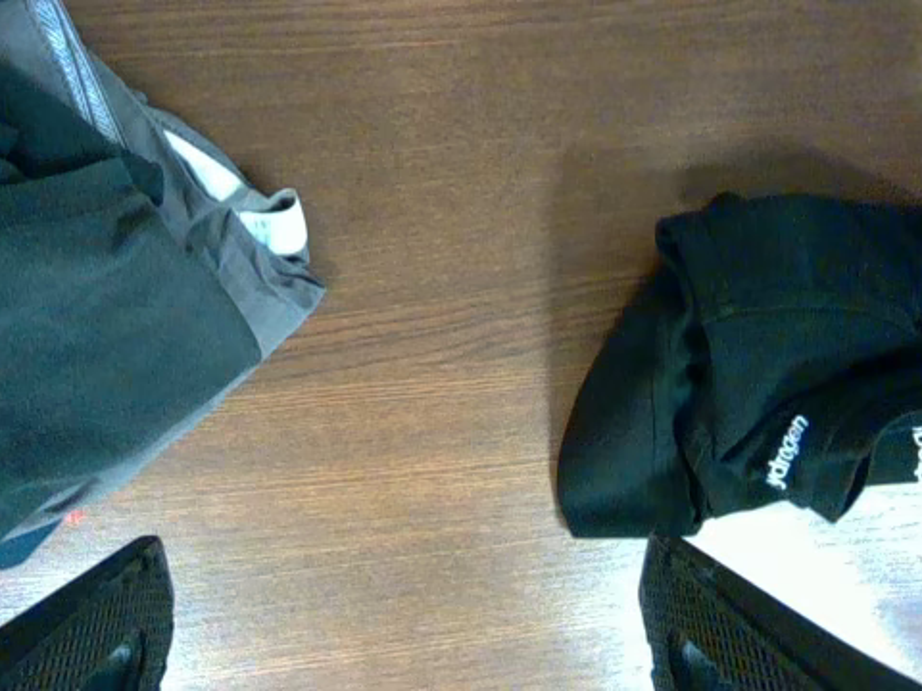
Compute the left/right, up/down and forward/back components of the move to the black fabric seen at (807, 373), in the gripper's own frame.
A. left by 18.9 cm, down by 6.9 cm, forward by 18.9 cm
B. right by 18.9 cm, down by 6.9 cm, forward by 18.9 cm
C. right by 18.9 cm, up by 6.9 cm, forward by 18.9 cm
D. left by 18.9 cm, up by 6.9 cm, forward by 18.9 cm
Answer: B.
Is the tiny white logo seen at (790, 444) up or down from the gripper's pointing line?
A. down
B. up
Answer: A.
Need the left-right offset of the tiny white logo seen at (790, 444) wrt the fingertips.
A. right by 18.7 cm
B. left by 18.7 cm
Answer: A.
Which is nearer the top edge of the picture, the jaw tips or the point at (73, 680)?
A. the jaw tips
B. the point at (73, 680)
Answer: A.
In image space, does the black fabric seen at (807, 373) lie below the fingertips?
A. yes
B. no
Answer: B.
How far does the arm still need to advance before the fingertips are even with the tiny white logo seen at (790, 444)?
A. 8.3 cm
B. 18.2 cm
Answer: B.
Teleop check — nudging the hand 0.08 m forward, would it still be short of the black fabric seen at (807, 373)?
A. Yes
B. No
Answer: A.
